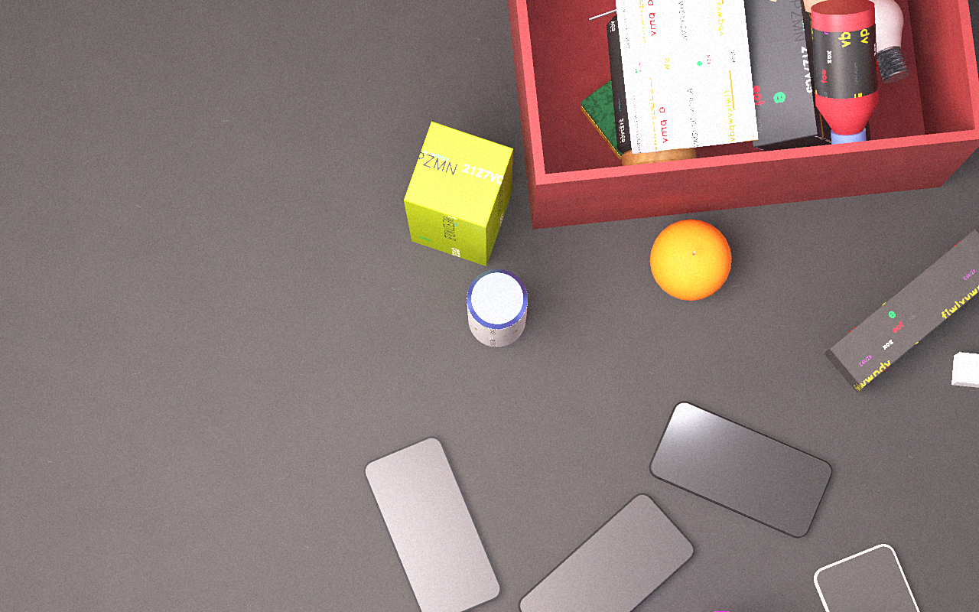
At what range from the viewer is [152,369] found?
7.577 ft

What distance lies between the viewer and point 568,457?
229.7 centimetres

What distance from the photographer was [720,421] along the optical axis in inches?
90.29

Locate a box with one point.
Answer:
(459,193)

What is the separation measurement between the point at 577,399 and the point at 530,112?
12.38 inches

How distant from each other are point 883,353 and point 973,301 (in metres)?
0.112

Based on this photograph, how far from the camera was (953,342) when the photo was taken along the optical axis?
91.00 inches

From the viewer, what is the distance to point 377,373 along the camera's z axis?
2.308m

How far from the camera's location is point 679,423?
229.3cm

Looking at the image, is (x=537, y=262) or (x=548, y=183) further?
(x=537, y=262)

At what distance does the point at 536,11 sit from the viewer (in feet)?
7.718

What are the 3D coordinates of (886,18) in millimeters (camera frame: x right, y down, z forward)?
(357, -259, 2269)

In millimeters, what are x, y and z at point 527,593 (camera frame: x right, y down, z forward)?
(34, 259, 2273)

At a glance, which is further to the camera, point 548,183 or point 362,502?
point 362,502

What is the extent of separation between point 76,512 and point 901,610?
2.467ft

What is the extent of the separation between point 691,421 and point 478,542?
0.222 metres

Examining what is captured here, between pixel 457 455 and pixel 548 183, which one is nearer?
pixel 548 183

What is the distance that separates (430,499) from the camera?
2284 mm
